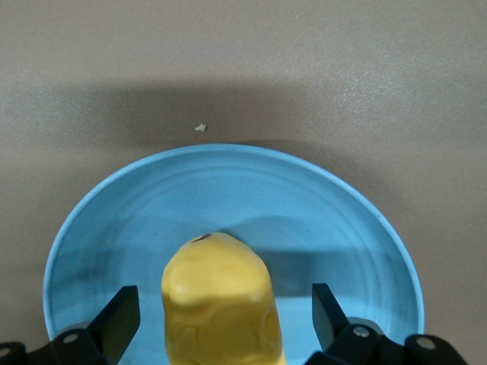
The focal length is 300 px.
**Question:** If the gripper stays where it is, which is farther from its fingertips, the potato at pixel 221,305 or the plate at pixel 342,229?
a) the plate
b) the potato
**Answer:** a

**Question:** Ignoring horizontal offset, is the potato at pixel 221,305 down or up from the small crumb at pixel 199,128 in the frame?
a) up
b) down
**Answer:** b

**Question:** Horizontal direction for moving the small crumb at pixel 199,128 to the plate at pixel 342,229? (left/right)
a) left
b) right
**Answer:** b

